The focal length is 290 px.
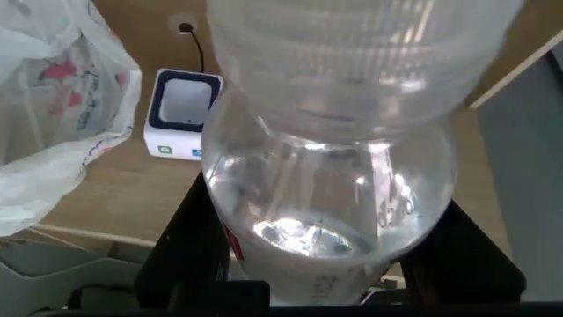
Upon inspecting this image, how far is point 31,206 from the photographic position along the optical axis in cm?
31.6

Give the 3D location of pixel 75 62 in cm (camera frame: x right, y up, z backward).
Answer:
(-32.1, 14.7, -44.3)

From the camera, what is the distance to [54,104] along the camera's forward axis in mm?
437

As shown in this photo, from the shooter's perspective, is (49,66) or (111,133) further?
(49,66)

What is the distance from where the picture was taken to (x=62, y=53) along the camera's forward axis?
1.407 feet

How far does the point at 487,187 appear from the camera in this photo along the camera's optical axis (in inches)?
19.29

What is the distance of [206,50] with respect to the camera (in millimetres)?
552

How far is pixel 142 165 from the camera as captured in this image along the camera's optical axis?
419mm

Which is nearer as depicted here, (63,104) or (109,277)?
(63,104)

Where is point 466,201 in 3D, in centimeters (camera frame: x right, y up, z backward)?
(31.0, -7.5, -47.0)

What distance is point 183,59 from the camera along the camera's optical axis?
0.539 meters

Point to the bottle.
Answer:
[335,176]

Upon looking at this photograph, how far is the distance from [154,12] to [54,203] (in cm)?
42.9

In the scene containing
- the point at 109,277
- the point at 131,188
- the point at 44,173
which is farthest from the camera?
the point at 109,277

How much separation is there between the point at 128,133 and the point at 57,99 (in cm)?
18.2

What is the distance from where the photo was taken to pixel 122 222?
37.4 centimetres

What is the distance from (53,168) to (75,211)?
8.0cm

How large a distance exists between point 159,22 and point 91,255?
834mm
